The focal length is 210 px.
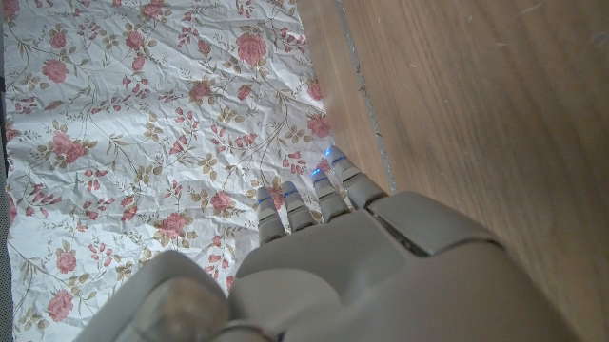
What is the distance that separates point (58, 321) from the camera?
491mm

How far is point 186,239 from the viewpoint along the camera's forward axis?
0.510m

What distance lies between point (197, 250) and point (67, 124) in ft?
1.417

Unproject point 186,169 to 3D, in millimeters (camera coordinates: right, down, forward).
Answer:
(-285, -17, 535)

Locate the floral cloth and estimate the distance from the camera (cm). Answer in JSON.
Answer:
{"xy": [143, 123], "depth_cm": 54.0}

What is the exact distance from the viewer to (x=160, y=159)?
53.7 centimetres

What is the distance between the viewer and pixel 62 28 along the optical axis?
1.781 feet

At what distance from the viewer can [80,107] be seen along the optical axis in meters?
0.528

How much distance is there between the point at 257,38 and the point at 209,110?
227 mm

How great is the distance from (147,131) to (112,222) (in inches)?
8.74

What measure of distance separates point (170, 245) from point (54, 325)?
303 millimetres

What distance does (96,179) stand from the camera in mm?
522

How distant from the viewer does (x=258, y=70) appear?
577 mm

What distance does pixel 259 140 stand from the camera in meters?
0.543

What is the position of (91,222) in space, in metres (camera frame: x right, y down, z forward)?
(-0.505, 0.103, 0.514)
